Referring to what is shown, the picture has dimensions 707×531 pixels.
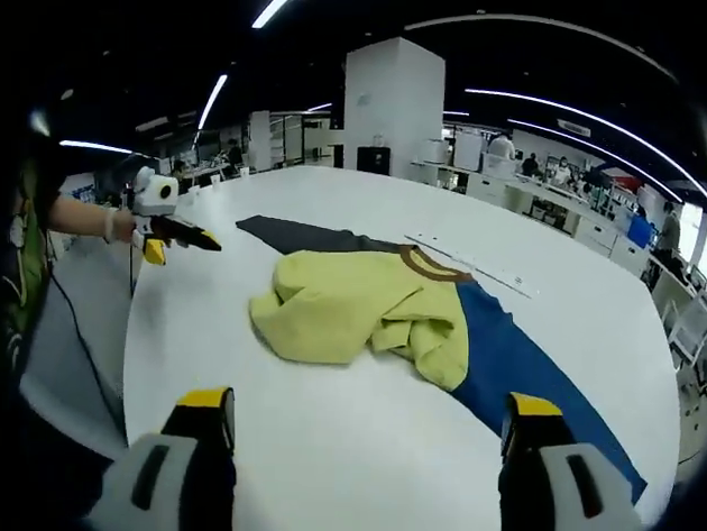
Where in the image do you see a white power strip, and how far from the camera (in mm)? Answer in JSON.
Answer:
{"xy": [470, 263], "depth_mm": 405}

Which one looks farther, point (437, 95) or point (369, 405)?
point (437, 95)

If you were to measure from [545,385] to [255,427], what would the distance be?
0.299 m

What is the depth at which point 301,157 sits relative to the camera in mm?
5876

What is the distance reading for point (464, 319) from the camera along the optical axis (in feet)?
0.890

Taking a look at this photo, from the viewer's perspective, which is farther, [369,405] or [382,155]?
[382,155]

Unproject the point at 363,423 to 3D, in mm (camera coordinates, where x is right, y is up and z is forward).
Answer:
(7, -132, 167)

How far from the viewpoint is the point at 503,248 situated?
47.4 centimetres

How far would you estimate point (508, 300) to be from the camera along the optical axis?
0.308 meters

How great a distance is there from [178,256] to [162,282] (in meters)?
0.110

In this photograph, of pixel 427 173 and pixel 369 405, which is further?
pixel 427 173

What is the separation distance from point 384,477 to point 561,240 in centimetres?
85.6

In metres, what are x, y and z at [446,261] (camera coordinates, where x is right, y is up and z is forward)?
(0.169, 0.010, 0.411)

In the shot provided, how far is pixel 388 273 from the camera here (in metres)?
0.361

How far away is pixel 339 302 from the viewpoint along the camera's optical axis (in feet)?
0.786

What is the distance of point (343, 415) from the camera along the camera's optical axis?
174mm

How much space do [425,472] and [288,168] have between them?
1898 mm

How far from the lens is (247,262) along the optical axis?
0.412m
